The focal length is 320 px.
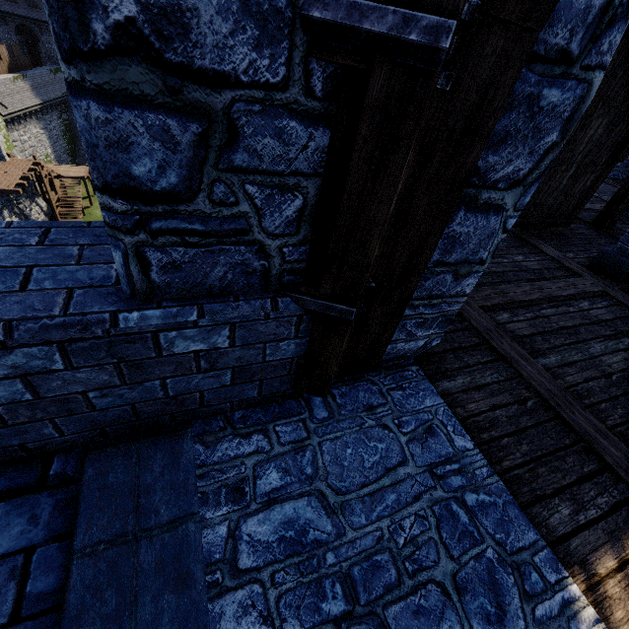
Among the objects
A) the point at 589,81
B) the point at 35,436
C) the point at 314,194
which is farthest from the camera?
the point at 35,436

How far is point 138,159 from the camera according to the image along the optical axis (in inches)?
44.7

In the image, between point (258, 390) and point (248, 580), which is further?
point (258, 390)

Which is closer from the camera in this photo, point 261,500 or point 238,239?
point 238,239

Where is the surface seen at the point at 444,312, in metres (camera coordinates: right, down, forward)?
(1.03, -0.02, 2.52)

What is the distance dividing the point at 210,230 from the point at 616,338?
4999 millimetres

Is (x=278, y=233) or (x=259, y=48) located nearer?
(x=259, y=48)

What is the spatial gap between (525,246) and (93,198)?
141 feet

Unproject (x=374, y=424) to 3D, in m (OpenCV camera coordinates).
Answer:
(0.45, 0.83, 2.39)

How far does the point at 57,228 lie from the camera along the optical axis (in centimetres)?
186

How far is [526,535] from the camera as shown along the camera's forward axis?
78.3 inches

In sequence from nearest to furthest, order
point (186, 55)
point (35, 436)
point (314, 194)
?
point (186, 55)
point (314, 194)
point (35, 436)

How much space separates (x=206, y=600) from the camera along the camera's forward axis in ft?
4.94

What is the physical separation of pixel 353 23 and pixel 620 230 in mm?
9749

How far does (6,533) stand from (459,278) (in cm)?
302

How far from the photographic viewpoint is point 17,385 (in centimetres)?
148

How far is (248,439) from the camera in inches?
84.0

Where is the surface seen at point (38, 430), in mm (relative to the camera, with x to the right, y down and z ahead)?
(-1505, 632, 1721)

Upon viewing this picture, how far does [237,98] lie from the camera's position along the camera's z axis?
1.11m

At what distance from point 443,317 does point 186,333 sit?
1.96 metres

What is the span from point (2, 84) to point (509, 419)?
44.7 metres

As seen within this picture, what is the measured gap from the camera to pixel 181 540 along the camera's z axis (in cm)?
166

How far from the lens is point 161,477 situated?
6.11 feet
